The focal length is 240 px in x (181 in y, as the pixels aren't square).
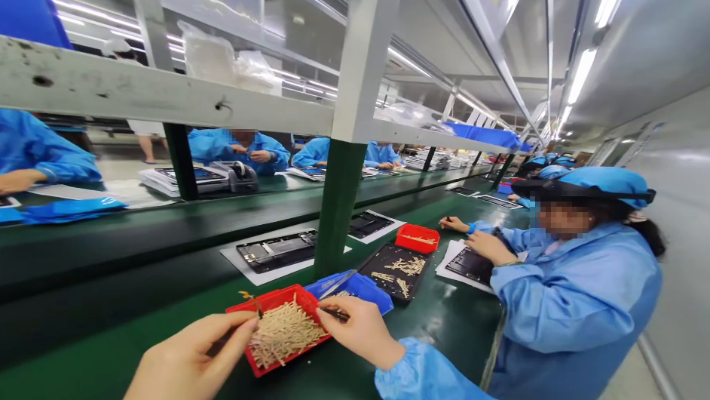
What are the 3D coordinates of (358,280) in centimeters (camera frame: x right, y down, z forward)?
(0.8, 22.9, 48.6)

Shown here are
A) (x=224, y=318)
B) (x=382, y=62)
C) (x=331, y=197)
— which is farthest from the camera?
(x=331, y=197)

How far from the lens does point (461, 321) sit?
43.5 centimetres

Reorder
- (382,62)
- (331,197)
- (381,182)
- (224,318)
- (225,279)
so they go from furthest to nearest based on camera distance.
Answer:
(381,182) → (225,279) → (331,197) → (382,62) → (224,318)

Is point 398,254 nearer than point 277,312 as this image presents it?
No

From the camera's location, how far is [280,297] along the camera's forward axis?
1.403ft

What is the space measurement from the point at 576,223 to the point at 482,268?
27.8 cm

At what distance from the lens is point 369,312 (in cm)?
30.8

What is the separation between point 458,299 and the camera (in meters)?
0.504

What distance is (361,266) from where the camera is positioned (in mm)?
584

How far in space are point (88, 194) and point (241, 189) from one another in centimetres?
45.0

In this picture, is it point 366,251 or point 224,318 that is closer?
point 224,318

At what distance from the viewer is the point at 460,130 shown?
71.00 inches

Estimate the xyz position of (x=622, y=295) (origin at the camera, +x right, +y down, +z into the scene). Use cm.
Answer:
(47.5, 22.2, 35.0)

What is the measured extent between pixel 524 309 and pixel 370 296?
0.941ft

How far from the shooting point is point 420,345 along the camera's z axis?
0.286 m

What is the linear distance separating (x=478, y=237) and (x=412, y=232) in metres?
0.228

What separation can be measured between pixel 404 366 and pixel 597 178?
2.015ft

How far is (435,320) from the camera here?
1.421ft

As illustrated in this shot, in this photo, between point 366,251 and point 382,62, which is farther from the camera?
point 366,251

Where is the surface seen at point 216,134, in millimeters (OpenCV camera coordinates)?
(-645, -399, 1243)

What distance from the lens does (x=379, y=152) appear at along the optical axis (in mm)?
2346

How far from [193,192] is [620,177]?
3.982ft
